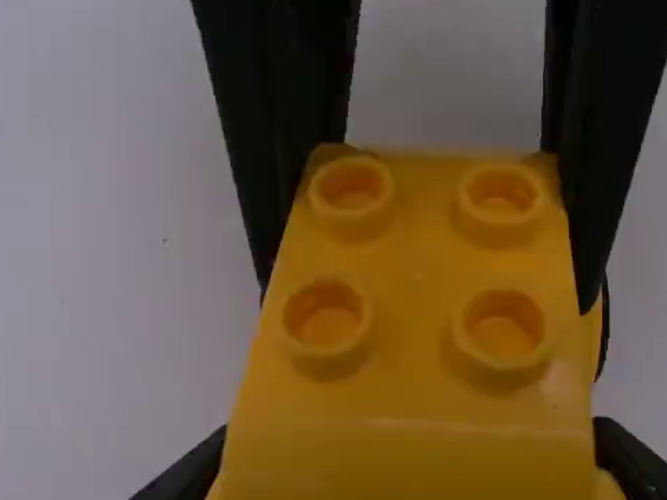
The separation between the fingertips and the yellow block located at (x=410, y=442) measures 2 inches.
